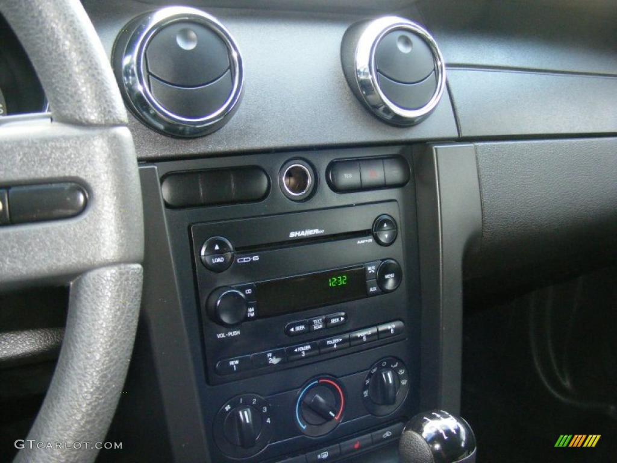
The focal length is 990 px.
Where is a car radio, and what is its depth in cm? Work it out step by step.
Location: (298, 288)
Opposite edges: (202, 316), (402, 257)
Span in pixels = √((402 − 202)² + (316 − 257)²) = 209 px
Physical span ≈ 18.2 cm
Distance from the camera = focal length × physical span ÷ span in pixels = 990 × 18.2 ÷ 209 = 86.2 cm
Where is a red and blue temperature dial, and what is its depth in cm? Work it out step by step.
Location: (319, 407)
Opposite edges: (308, 435), (331, 378)
Span in pixels = √((331 − 308)² + (435 − 378)²) = 61 px
Physical span ≈ 5.6 cm
Distance from the camera = focal length × physical span ÷ span in pixels = 990 × 5.6 ÷ 61 = 90.9 cm
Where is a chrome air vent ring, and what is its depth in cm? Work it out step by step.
Location: (179, 71)
Opposite edges: (132, 20), (226, 120)
Span in pixels = √((226 − 132)² + (120 − 20)²) = 137 px
Physical span ≈ 10.7 cm
Distance from the camera = focal length × physical span ÷ span in pixels = 990 × 10.7 ÷ 137 = 77.3 cm
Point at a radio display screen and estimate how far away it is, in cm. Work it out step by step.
Location: (310, 290)
Opposite edges: (257, 302), (366, 280)
Span in pixels = √((366 − 257)² + (302 − 280)²) = 111 px
Physical span ≈ 9.7 cm
Distance from the camera = focal length × physical span ÷ span in pixels = 990 × 9.7 ÷ 111 = 86.5 cm
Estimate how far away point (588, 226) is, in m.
1.035
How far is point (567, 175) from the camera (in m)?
0.991
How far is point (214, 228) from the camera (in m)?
0.829
